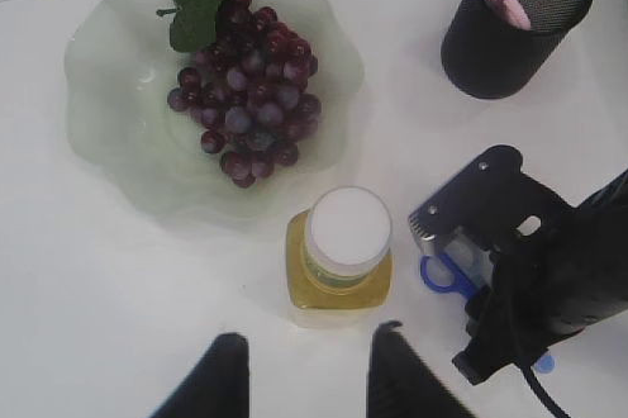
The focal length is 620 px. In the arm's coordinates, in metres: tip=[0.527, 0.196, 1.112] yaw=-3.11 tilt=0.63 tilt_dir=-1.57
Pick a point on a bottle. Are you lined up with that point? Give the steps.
Bottle: pixel (338, 241)
Spot straight below the gripper: (290, 378)
Gap right in the image ≈ 0.018 m
Gap up in the image ≈ 0.059 m
Image right, in the arm's axes = (cos(yaw), sin(yaw)) = (cos(-3.11), sin(-3.11)) = (-1.000, -0.032)
Image up, in the arm's axes = (-sin(yaw), cos(yaw)) = (0.032, -1.000)
Move = gap right · image right + gap up · image up = 0.018 · (-1.000, -0.032) + 0.059 · (0.032, -1.000) = (-0.016, -0.060) m
New position = tip + move = (0.527, 0.196) + (-0.016, -0.060) = (0.511, 0.136) m
Distance to move = √((-0.016)² + (-0.060)²) = 0.062 m
Lined up (within 0.02 m)? 0.062 ≥ 0.02, so no
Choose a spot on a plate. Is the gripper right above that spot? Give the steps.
Plate: pixel (122, 66)
Spot straight below the gripper: (290, 378)
Gap right in the image ≈ -0.138 m
Gap up in the image ≈ 0.237 m
Image right, in the arm's axes = (cos(yaw), sin(yaw)) = (cos(-3.11), sin(-3.11)) = (-1.000, -0.032)
Image up, in the arm's axes = (-sin(yaw), cos(yaw)) = (0.032, -1.000)
Move = gap right · image right + gap up · image up = -0.138 · (-1.000, -0.032) + 0.237 · (0.032, -1.000) = (0.146, -0.233) m
New position = tip + move = (0.527, 0.196) + (0.146, -0.233) = (0.673, -0.037) m
Distance to move = √(0.146² + (-0.233)²) = 0.275 m
Lined up (within 0.02 m)? 0.275 ≥ 0.02, so no
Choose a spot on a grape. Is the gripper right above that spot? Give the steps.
Grape: pixel (177, 104)
Spot straight below the gripper: (290, 378)
Gap right in the image ≈ -0.093 m
Gap up in the image ≈ 0.207 m
Image right, in the arm's axes = (cos(yaw), sin(yaw)) = (cos(-3.11), sin(-3.11)) = (-1.000, -0.032)
Image up, in the arm's axes = (-sin(yaw), cos(yaw)) = (0.032, -1.000)
Move = gap right · image right + gap up · image up = -0.093 · (-1.000, -0.032) + 0.207 · (0.032, -1.000) = (0.100, -0.204) m
New position = tip + move = (0.527, 0.196) + (0.100, -0.204) = (0.627, -0.008) m
Distance to move = √(0.100² + (-0.204)²) = 0.227 m
Lined up (within 0.02 m)? 0.227 ≥ 0.02, so no
